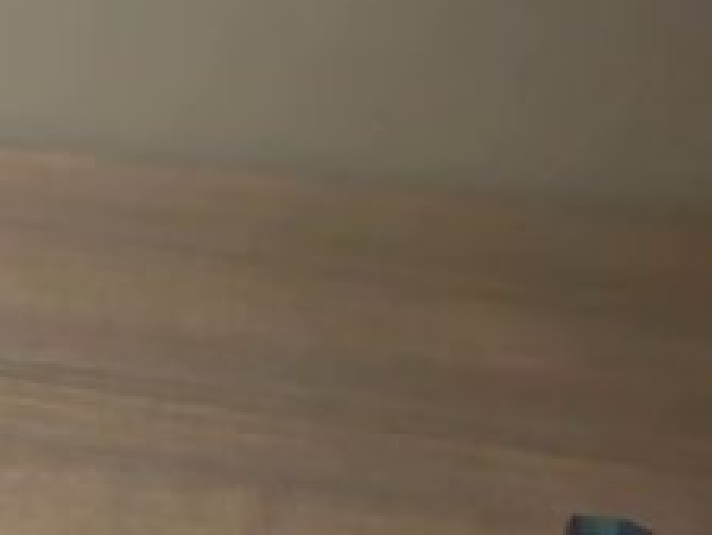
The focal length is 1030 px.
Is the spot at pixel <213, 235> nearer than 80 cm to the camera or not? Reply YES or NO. YES
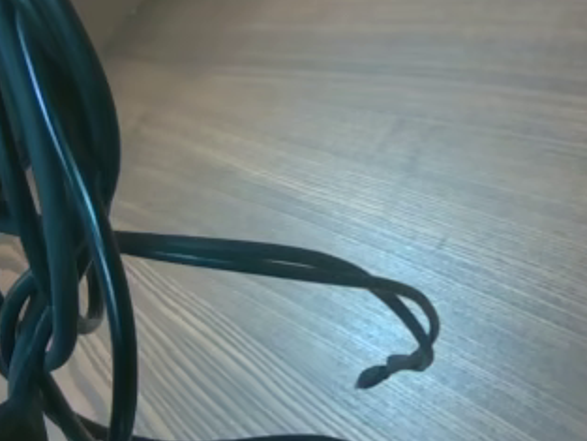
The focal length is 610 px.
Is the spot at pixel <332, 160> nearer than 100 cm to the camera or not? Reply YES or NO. YES
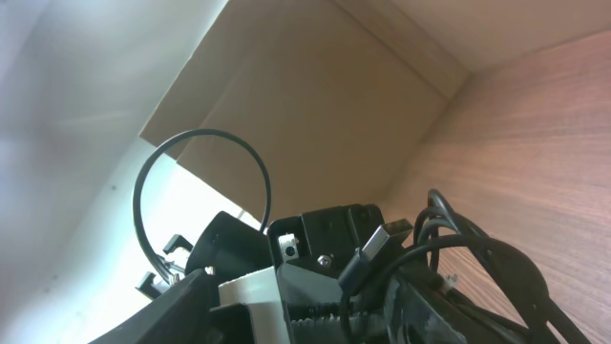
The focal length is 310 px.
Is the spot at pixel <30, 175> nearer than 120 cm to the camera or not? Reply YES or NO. NO
